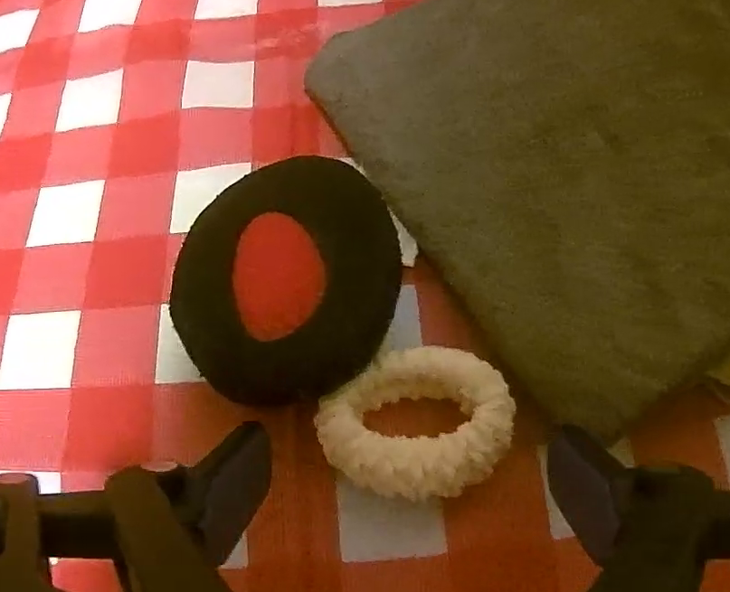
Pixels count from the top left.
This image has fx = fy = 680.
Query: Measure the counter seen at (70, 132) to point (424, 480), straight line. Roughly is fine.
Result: approximately 19 cm
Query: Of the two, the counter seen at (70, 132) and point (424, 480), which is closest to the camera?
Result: point (424, 480)
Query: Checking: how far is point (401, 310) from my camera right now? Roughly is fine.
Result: approximately 20 cm
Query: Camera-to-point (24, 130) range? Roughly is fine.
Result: approximately 25 cm
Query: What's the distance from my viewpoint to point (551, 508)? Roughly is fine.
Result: approximately 17 cm
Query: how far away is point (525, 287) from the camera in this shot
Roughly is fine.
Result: approximately 18 cm
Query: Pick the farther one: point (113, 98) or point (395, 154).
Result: point (113, 98)
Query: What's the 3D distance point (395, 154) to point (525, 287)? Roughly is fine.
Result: approximately 6 cm
